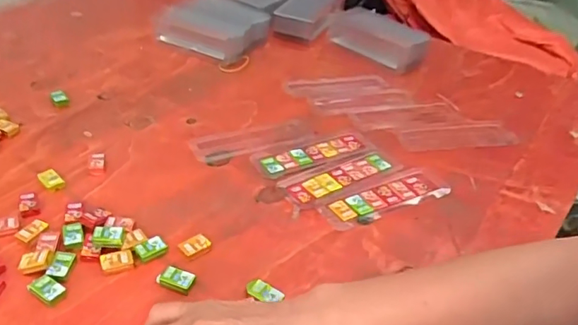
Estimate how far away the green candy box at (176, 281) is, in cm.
39.3
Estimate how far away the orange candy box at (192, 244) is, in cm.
42.5
